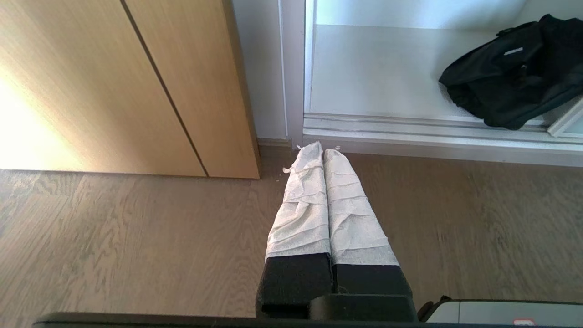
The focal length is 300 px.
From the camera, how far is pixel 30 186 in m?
0.915

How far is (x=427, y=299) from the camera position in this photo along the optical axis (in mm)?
723

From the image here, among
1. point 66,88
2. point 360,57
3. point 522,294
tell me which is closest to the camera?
point 66,88

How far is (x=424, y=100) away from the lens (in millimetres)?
990

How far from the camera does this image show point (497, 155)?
0.922 meters

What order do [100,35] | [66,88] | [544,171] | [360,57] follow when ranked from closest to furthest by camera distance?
[100,35] < [66,88] < [544,171] < [360,57]

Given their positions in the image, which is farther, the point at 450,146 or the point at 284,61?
the point at 450,146

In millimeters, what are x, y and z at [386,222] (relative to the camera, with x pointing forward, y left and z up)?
(837, -264, -151)

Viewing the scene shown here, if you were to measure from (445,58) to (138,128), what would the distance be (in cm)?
106.6

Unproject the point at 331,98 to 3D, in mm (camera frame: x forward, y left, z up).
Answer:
(1006, -134, 236)

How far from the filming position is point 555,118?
0.885 m

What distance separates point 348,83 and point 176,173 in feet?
2.121

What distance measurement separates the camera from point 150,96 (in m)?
0.633

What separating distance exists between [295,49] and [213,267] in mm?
576

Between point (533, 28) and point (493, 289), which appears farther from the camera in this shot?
point (533, 28)

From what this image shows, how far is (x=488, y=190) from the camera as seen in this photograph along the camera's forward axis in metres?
0.885

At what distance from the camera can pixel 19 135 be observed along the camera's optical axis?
77.9 cm

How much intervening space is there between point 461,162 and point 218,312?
0.833 m

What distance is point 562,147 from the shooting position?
88.1 centimetres

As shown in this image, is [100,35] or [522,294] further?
[522,294]

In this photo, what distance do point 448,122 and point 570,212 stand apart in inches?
16.28

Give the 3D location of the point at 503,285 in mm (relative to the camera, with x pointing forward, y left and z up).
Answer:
(739, -530, -294)

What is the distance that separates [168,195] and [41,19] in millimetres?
518
